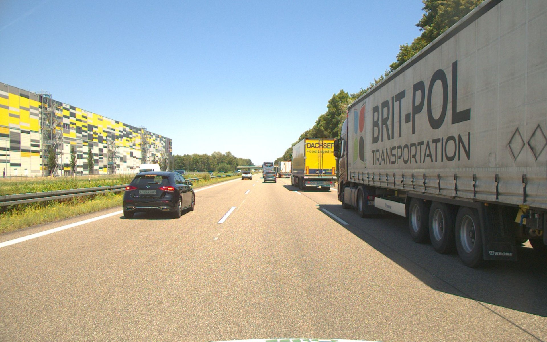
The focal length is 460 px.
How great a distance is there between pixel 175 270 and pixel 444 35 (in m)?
6.17

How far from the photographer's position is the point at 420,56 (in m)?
9.69

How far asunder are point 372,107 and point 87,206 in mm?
10829

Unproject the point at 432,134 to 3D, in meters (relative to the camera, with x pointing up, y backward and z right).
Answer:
(0.65, -9.15, 3.07)

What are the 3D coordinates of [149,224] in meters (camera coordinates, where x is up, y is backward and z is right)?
(-1.53, -13.12, -3.67)

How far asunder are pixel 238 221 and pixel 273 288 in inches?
316

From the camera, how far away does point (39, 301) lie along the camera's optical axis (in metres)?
5.41

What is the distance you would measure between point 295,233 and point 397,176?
2902 mm

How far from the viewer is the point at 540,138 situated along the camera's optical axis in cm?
559

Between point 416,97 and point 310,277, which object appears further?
point 416,97

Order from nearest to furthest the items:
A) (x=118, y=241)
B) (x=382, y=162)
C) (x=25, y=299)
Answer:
(x=25, y=299) → (x=118, y=241) → (x=382, y=162)

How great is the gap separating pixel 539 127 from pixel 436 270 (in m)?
2.62

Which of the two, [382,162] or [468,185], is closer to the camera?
[468,185]

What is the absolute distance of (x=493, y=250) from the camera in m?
6.83

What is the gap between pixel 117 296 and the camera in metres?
5.57

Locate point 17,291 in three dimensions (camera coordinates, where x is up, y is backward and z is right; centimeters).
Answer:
(-148, -583, -330)

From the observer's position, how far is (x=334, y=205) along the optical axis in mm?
20913

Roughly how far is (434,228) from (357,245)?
1.57 meters

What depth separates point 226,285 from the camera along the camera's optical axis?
618cm

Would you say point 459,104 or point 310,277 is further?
point 459,104

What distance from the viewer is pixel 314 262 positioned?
25.4 ft

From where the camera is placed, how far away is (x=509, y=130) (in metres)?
6.29

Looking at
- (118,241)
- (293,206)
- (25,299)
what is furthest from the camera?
(293,206)
